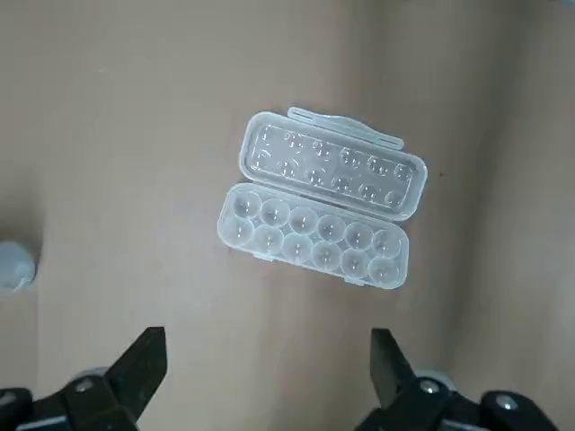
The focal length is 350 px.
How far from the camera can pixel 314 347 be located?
0.618 meters

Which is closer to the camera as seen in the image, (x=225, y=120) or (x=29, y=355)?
(x=225, y=120)

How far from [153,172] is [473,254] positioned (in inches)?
22.24

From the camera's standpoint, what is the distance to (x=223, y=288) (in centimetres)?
60.2

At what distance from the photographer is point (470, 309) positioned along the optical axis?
2.025 ft

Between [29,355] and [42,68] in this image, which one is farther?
[29,355]

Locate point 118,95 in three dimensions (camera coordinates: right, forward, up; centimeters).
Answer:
(-27.4, 55.5, 20.1)

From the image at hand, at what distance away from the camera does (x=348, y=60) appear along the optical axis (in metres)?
0.558

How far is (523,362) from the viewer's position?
0.632 meters

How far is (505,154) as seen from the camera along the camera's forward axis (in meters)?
0.584

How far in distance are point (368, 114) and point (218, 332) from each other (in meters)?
0.452

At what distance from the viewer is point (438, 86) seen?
567mm

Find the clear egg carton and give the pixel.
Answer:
[321,210]

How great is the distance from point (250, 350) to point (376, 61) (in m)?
0.534

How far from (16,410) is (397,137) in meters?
0.578

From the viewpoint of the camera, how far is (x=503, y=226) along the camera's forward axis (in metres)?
0.600

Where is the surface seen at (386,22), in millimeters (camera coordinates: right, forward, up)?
(156, 552, 316)
